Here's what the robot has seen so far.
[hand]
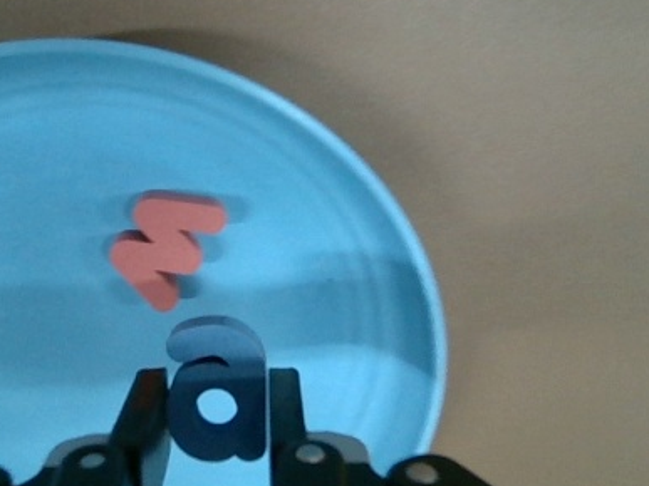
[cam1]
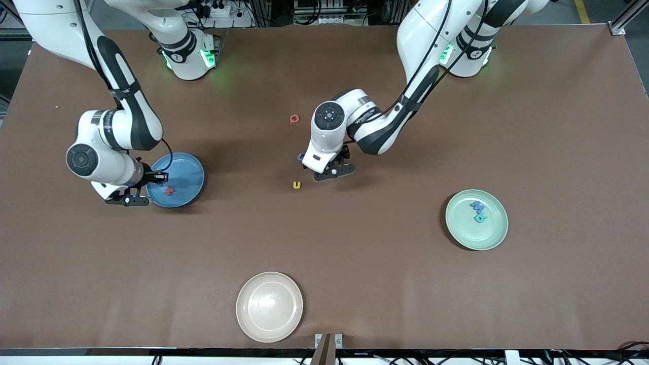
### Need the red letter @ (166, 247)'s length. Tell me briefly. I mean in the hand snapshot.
End to end, the red letter @ (166, 247) spans about 1.2 inches.

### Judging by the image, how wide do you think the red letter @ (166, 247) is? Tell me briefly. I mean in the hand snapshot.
The estimated width of the red letter @ (166, 247) is 0.8 inches.

